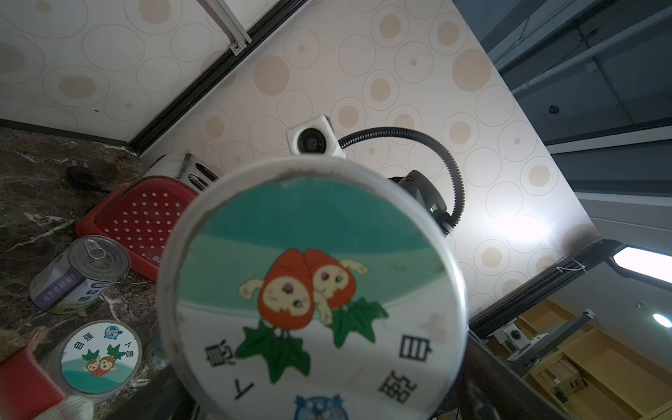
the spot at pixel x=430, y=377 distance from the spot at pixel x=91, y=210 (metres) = 0.601
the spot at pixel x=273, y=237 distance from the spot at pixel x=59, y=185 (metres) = 0.622
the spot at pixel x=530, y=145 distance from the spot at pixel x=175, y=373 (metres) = 0.860
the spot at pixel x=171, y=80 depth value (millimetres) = 622
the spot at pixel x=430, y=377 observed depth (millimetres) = 64
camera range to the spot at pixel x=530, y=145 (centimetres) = 65.2
